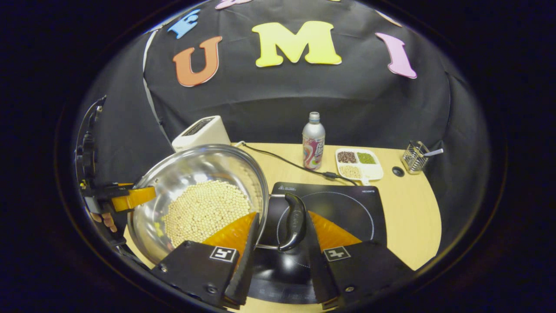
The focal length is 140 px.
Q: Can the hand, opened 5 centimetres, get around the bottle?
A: No
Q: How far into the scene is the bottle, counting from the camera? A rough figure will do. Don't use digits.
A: Thirty-six centimetres
